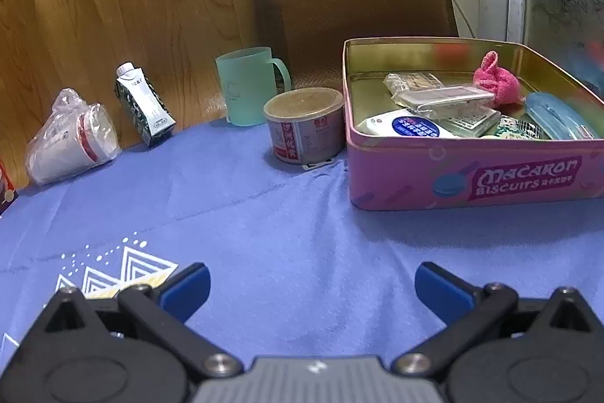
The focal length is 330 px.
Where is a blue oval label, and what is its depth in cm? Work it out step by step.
Pixel: (405, 125)
Opposite edges: (391, 125), (438, 127)
Size in the image = √((438 − 391)² + (127 − 125)²) = 47 px
True size ≈ 4.9 cm
Depth = focal length × true size / size in the image = 330 × 4.9 / 47 = 34.4 cm
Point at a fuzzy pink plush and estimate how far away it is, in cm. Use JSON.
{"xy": [496, 80], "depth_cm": 36.2}
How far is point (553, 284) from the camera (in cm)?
18.0
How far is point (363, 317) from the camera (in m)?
0.188
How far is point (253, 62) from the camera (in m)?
0.392
